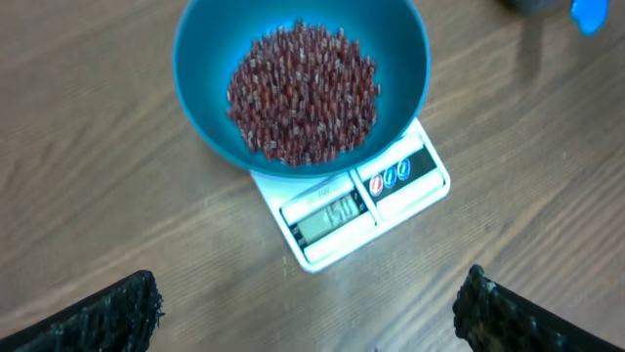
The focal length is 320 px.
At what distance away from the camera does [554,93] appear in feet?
1.046

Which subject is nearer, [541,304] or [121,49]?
[541,304]

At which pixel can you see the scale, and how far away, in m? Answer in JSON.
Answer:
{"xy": [420, 186], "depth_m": 0.281}

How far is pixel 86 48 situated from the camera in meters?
0.313

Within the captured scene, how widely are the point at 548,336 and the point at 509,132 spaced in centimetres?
29.7

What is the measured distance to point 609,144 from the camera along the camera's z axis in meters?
0.310

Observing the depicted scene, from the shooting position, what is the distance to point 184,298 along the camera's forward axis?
271 mm

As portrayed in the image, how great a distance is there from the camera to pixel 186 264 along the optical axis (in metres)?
0.277

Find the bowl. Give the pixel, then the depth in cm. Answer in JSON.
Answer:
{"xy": [210, 59], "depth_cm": 24.1}

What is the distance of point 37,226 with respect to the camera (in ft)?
0.915

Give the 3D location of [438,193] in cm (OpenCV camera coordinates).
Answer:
(11.2, 1.4, 28.1)

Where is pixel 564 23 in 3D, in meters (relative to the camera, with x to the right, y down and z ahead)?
(0.269, -0.163, 0.335)

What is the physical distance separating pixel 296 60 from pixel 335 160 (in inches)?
3.34

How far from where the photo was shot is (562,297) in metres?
0.282

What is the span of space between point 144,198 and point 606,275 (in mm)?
427

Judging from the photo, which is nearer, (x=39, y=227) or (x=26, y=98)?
(x=39, y=227)

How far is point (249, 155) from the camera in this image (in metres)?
0.243

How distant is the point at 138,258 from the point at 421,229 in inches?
9.98

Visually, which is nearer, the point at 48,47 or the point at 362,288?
the point at 362,288
